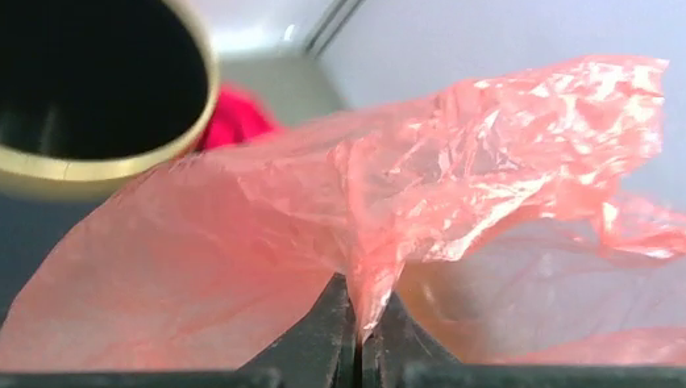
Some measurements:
camera distance pixel (682,130) minus pixel (282,357):
54.9cm.
sensor-to-pixel (422,36) distance:
85.4cm.
viewer distance to pixel (25,275):
44.7cm.
pixel (645,15)/pixel (3,286) closer to camera:
Pixel (3,286).
pixel (335,383) distance from lens:
7.4cm.
Euclidean distance pixel (335,383) to pixel (25,275):
44.8cm.
